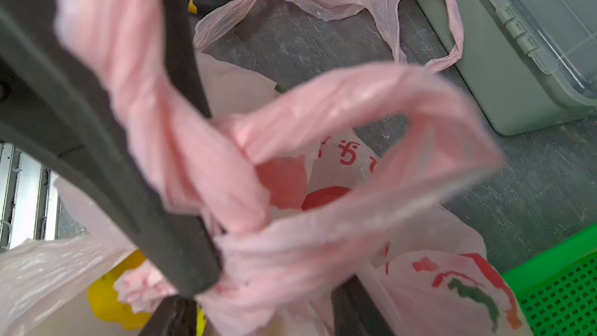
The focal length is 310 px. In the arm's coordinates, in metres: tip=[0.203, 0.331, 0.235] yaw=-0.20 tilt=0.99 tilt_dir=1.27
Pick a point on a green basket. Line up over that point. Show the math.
Green basket: pixel (591, 315)
Spot straight below the gripper: (225, 311)
Offset right in the picture ≈ 0.379 m
Offset up in the picture ≈ -0.001 m
Picture right, in the arm's axes = (cos(yaw), sin(yaw)) = (cos(-0.20), sin(-0.20)) = (0.980, -0.199)
Picture up, in the arm's axes = (-sin(yaw), cos(yaw)) = (0.199, 0.980)
Move = offset right × picture right + offset up × picture up = 0.379 × (0.980, -0.199) + (-0.001) × (0.199, 0.980) = (0.371, -0.076) m
Target = tip + move = (0.203, 0.331) + (0.371, -0.076) = (0.574, 0.255) m
Length of the move = √(0.371² + (-0.076)²) = 0.379 m
Already lined up (within 0.02 m)? 0.379 ≥ 0.02, so no
